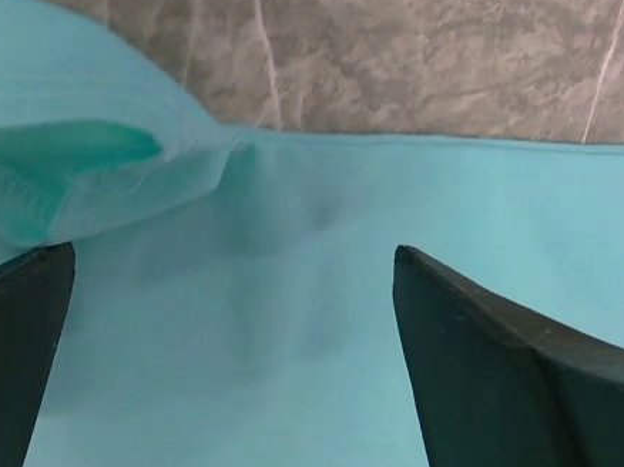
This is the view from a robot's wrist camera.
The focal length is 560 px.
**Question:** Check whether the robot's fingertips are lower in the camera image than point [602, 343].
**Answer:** No.

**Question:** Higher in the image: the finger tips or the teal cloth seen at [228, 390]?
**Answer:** The finger tips are higher in the image.

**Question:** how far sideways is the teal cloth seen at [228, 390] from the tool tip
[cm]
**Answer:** Just about 0.3cm left.

